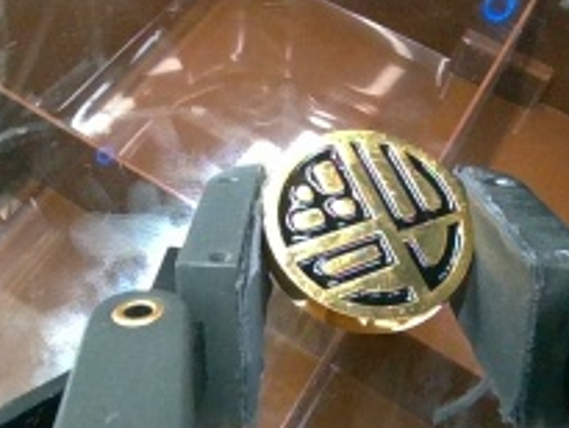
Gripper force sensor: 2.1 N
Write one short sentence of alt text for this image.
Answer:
A round gold-and-black object sits between two grey gripper jaws, with clear plastic and a brown surface behind it.
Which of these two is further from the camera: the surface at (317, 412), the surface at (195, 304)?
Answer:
The surface at (317, 412)
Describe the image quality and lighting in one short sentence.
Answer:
The image is low-resolution and a little soft, with bright glare and reflections on the left side.
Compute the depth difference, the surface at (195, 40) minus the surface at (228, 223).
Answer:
14.2 centimetres
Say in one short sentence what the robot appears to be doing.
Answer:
The gripper appears to be grasping a round, patterned metal object between its two jaws.
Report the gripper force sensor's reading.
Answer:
2.1 N
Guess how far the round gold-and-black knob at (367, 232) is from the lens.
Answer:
9.2 centimetres
